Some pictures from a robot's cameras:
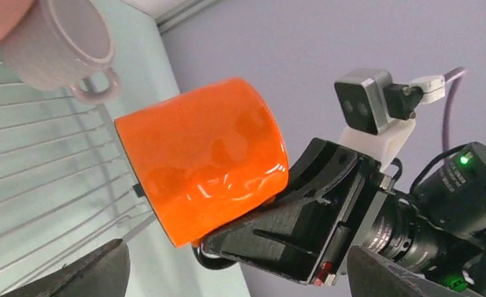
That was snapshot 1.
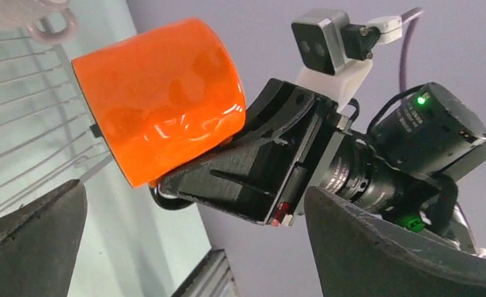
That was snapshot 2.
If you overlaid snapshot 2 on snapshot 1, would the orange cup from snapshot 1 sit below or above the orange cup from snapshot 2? below
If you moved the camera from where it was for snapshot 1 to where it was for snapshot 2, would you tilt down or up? down
